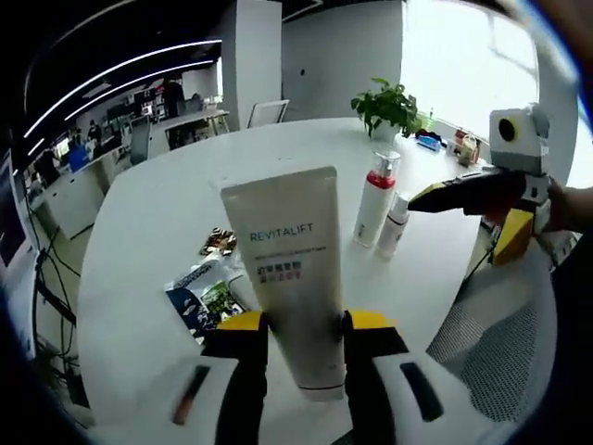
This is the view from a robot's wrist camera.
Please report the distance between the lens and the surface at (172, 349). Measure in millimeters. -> 179
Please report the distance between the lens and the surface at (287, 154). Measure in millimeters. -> 677
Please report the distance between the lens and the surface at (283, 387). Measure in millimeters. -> 162
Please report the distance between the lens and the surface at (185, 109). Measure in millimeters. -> 2661
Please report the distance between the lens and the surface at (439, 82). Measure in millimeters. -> 1372
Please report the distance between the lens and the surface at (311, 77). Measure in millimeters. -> 2670
